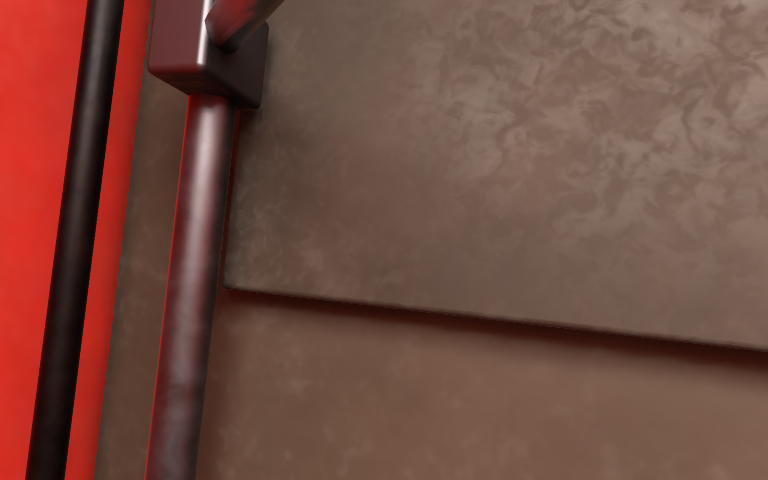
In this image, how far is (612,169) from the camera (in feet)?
1.751

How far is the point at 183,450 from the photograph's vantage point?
582mm

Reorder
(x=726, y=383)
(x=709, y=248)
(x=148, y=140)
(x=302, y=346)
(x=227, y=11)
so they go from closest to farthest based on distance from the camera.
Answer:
(x=227, y=11)
(x=709, y=248)
(x=726, y=383)
(x=302, y=346)
(x=148, y=140)

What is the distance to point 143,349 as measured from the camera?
79.0 cm

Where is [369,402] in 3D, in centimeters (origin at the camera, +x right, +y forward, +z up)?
(-2.3, 66.6, -25.5)

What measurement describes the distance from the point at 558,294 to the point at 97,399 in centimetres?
83.2

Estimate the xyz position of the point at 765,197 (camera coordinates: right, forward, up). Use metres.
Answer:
(0.438, 0.488, 0.049)

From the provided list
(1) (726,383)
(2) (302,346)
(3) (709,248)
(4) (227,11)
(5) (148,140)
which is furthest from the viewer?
(5) (148,140)

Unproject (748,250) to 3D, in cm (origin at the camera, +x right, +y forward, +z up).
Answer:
(41.9, 48.8, -1.2)

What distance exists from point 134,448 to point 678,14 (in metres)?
1.086

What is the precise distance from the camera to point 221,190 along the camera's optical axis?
61.5 cm

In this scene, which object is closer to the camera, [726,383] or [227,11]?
[227,11]

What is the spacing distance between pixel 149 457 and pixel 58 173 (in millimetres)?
475

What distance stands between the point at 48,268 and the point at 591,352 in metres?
0.848

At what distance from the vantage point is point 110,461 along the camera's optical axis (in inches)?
31.13

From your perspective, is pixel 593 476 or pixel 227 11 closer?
pixel 227 11

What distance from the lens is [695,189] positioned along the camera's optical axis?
507mm

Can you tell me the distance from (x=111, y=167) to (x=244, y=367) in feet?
1.468

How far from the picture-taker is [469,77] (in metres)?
0.592

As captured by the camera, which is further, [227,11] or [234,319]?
[234,319]

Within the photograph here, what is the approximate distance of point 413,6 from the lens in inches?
24.52

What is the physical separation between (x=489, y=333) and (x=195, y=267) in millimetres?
431

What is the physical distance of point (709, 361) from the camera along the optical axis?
1.802ft
